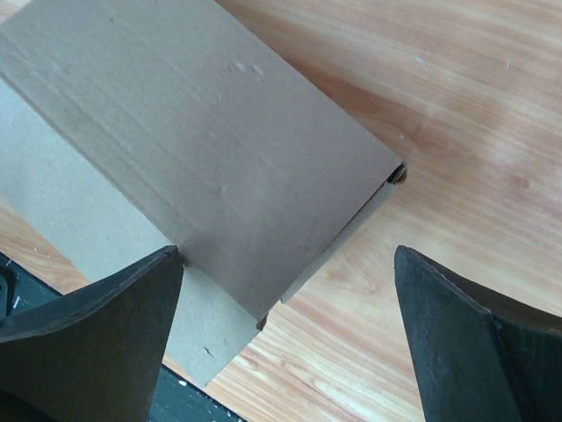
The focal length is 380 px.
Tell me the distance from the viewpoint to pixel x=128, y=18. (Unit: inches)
It's about 6.8 inches away.
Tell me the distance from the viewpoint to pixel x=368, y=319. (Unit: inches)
It's about 9.6 inches away.
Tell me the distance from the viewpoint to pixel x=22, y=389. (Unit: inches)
It's about 2.4 inches away.
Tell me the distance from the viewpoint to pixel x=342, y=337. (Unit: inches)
It's about 10.0 inches away.
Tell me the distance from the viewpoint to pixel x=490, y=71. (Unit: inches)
It's about 7.2 inches away.
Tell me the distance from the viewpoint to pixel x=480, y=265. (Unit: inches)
It's about 8.2 inches away.
